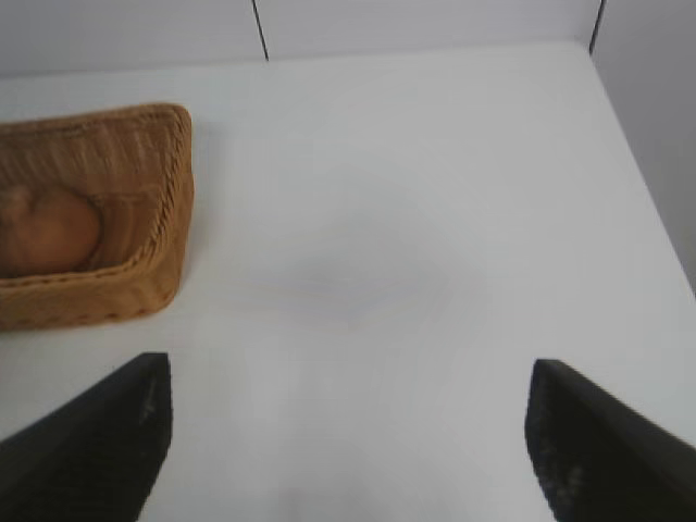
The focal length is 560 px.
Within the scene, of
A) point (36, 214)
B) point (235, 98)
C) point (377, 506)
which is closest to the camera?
point (377, 506)

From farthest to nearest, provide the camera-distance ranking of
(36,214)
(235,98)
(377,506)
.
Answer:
(235,98) > (36,214) > (377,506)

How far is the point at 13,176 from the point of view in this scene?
1.644ft

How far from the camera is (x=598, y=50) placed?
63.4cm

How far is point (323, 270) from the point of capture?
1.470 feet

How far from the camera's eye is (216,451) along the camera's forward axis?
0.359 m

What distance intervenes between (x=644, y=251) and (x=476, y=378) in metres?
0.176

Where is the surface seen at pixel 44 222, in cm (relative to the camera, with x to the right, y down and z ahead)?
(-24.1, -2.1, 44.1)

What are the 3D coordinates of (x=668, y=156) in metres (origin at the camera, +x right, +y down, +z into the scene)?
(0.323, -0.095, 0.574)

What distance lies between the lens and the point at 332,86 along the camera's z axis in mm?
618

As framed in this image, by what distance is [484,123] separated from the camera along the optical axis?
55.5 centimetres

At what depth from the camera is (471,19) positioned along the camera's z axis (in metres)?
0.626

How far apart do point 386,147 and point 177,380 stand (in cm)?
28.7

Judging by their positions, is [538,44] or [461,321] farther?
[538,44]

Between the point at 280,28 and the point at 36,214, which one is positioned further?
the point at 280,28

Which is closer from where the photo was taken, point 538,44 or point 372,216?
point 372,216

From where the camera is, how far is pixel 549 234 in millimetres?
455

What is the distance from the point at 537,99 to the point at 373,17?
204 millimetres

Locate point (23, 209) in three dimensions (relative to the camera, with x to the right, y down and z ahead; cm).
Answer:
(-25.4, -3.1, 43.6)

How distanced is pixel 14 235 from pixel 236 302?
17.8 centimetres

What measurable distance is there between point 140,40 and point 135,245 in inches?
11.92

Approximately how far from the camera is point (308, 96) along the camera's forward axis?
23.93 inches

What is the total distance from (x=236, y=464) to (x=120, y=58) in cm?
52.2
